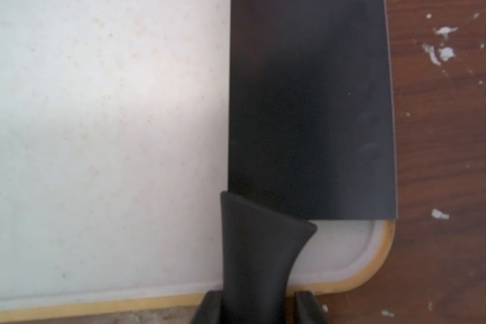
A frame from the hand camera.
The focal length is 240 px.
Q1. The all-black cleaver-style knife at <311, 149> closer than 1 inch to the fingertips?
A1. No.

Q2. The cream-white rectangular cutting board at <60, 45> closer than 10 inches to the fingertips?
A2. Yes.

